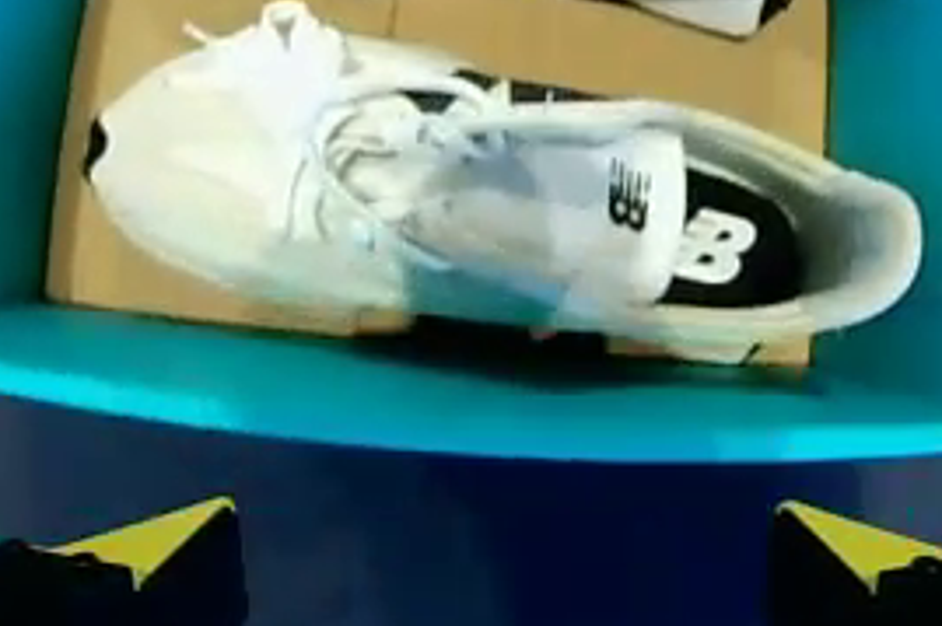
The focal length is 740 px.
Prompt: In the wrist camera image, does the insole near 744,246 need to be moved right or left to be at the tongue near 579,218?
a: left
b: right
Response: a

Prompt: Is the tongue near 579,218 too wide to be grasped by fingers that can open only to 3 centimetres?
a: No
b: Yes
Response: b

